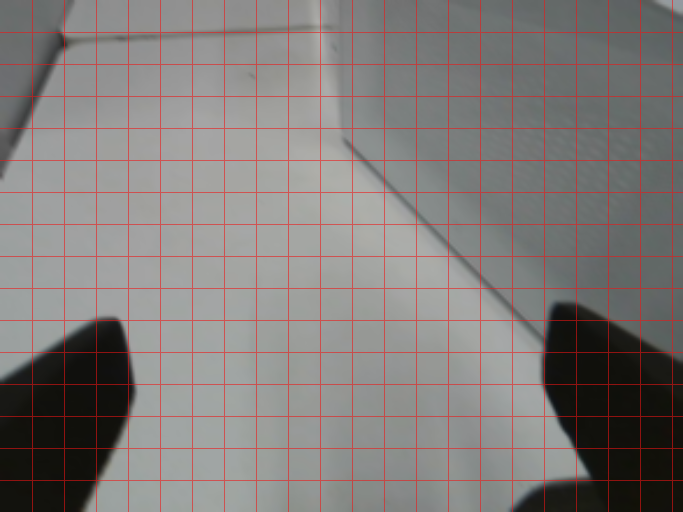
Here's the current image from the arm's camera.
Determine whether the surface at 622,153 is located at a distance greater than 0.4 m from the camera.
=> No.
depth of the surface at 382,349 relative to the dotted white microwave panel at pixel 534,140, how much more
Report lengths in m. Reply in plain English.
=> The surface at 382,349 is 0.074 m farther back.
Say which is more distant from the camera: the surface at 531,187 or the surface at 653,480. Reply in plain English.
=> I'd go with the surface at 531,187.
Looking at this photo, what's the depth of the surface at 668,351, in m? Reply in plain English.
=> The depth is 0.299 m.
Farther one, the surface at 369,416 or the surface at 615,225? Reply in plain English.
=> The surface at 369,416 is more distant.
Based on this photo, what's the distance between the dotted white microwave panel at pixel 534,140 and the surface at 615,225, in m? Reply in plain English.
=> approx 0.068 m
